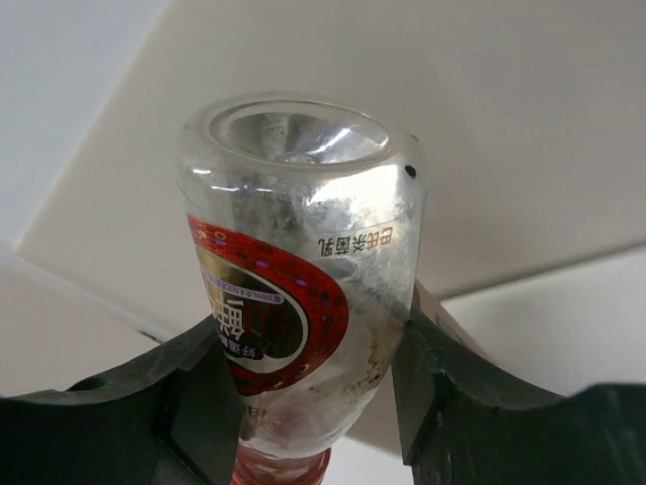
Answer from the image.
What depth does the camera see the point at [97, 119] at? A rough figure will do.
52 cm or so.

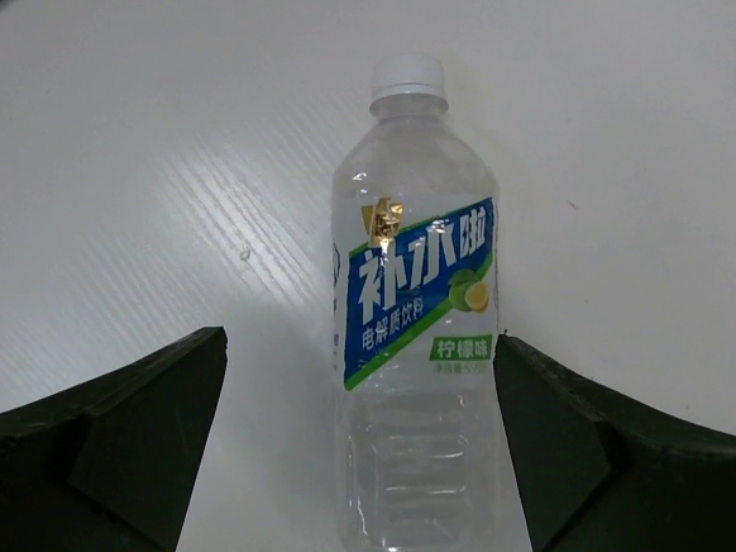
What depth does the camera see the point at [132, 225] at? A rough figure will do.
23 cm or so.

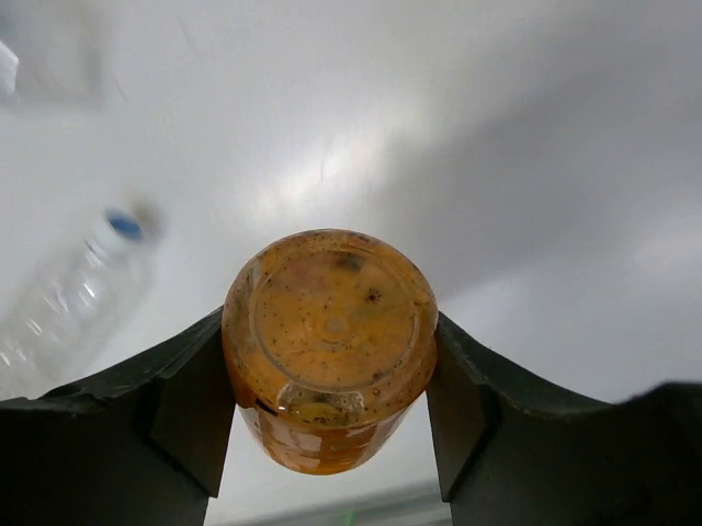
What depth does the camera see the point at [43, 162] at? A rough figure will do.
35 cm or so.

